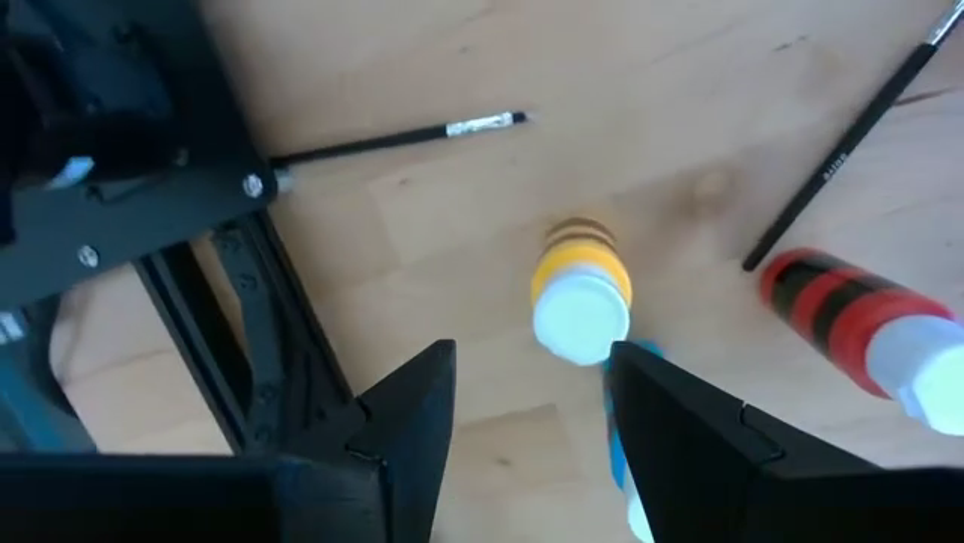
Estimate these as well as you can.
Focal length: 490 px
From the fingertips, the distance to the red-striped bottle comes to 11.3 cm.
